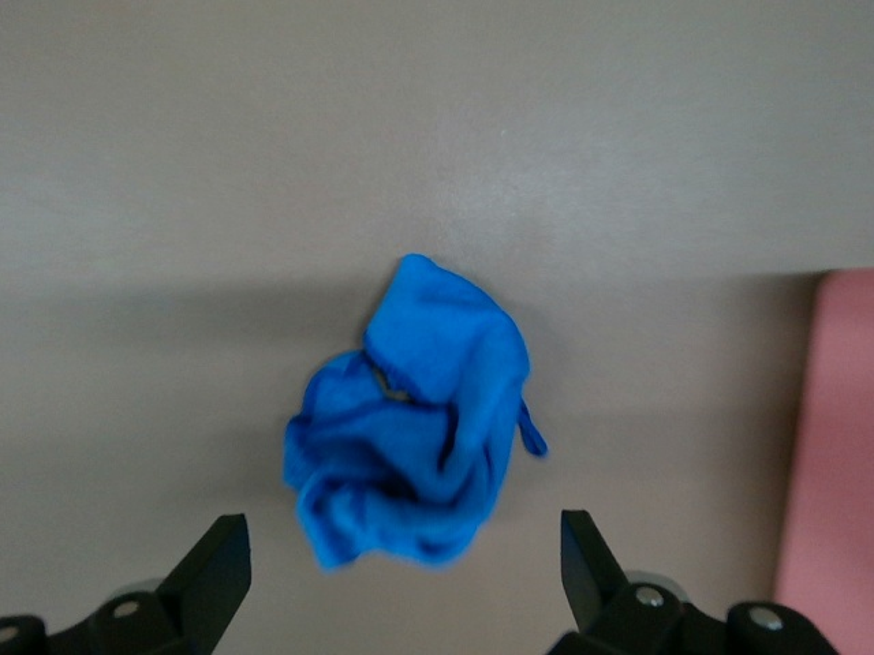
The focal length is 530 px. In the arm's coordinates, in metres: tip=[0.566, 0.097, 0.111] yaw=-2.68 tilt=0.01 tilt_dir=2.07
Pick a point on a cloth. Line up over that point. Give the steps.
Cloth: at (399, 440)
Spot straight below the gripper: (414, 439)
Offset right in the picture: about -0.007 m
Offset up in the picture: about -0.001 m
Picture right, in the arm's axes = (cos(yaw), sin(yaw)) = (cos(-2.68), sin(-2.68)) = (-0.895, -0.445)
Picture up, in the arm's axes = (-sin(yaw), cos(yaw)) = (0.445, -0.895)
Move = offset right * picture right + offset up * picture up = -0.007 * (-0.895, -0.445) + (-0.001) * (0.445, -0.895) = (0.006, 0.004) m
New position = tip + move = (0.566, 0.097) + (0.006, 0.004) = (0.572, 0.101) m
Length of the move = sqrt(0.006^2 + 0.004^2) = 0.007 m
Already lined up (within 0.02 m)? 0.007 < 0.02, so yes
